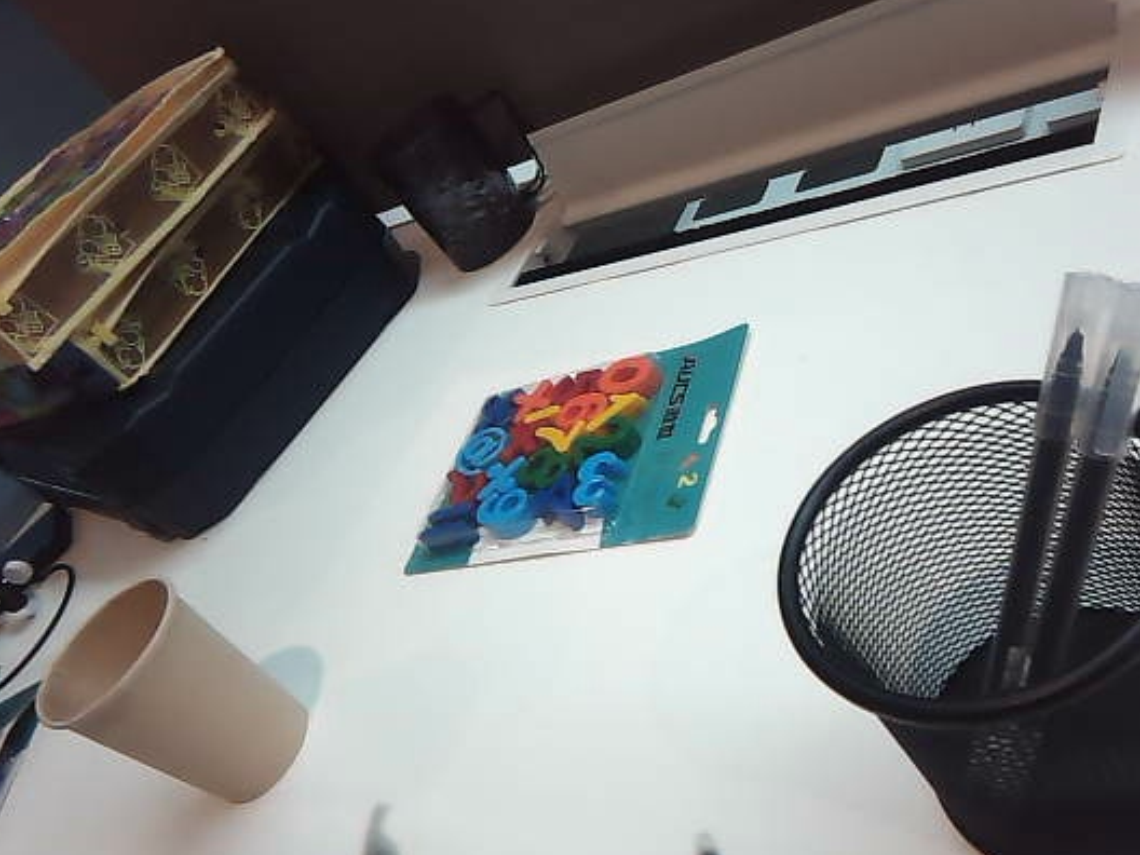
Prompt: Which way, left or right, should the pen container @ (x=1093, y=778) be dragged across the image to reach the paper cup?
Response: Left.

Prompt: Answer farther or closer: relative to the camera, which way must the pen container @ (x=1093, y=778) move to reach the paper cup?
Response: Farther.

